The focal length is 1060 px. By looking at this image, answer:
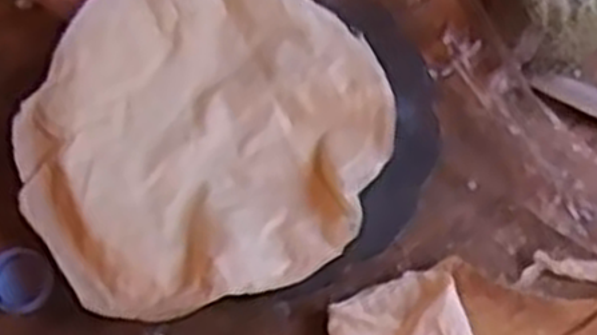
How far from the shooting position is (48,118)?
0.53 meters

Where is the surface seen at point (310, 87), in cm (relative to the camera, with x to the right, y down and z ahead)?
(0.6, -4.2, 54.8)

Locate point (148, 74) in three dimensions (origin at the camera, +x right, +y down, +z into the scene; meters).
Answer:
(-0.078, -0.049, 0.552)

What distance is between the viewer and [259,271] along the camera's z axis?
0.50 metres

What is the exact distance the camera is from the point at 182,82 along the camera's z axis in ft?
1.83

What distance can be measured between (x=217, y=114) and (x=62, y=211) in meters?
0.09

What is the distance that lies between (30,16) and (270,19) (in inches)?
5.50

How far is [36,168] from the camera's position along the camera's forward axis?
0.53 metres

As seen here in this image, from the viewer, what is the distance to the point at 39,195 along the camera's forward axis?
1.722 feet

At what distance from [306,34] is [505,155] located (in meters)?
0.12

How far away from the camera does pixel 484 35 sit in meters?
0.56

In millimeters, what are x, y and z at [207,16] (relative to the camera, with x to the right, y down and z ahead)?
(-48, -80, 561)

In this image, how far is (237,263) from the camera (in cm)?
48.9

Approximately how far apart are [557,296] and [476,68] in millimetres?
126

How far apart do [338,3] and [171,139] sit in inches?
4.49

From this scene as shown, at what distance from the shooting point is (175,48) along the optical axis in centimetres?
55.8

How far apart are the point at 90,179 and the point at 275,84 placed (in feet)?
0.35

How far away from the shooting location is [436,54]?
551 millimetres
